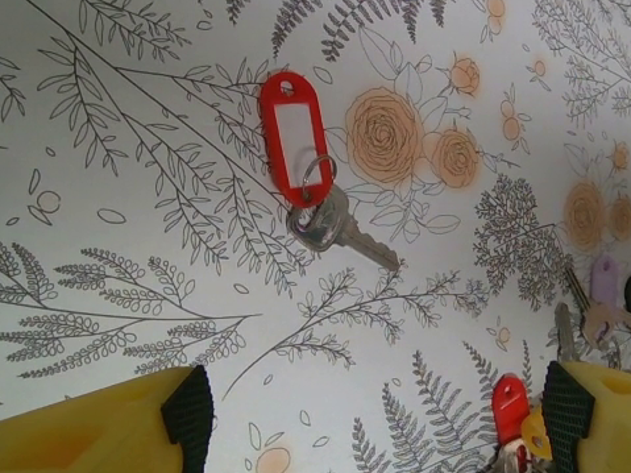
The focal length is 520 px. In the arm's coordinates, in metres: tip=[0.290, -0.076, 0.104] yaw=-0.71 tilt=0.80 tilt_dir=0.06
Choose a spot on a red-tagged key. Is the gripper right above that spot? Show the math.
Red-tagged key: pixel (298, 149)
Spot straight below the gripper: (210, 323)
Error right in the picture ≈ 0.030 m
Error up in the picture ≈ 0.060 m
Picture right, in the arm's axes = (cos(yaw), sin(yaw)) = (cos(-0.71), sin(-0.71)) = (0.758, -0.652)
Picture up, in the arm's axes = (-sin(yaw), cos(yaw)) = (0.652, 0.758)
Move = error right × picture right + error up × picture up = 0.030 × (0.758, -0.652) + 0.060 × (0.652, 0.758) = (0.062, 0.026) m
Goal = tip + move = (0.290, -0.076) + (0.062, 0.026) = (0.352, -0.050) m
Length of the move = √(0.062² + 0.026²) = 0.067 m
Lined up (within 0.02 m)? 0.067 ≥ 0.02, so no
